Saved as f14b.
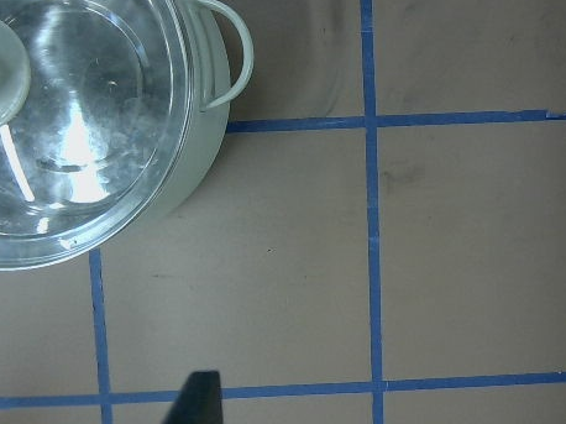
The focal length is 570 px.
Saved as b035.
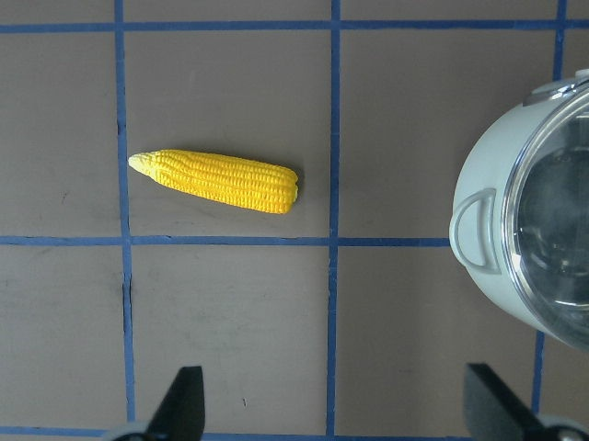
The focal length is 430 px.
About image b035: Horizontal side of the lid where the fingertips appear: left
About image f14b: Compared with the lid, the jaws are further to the right in the image.
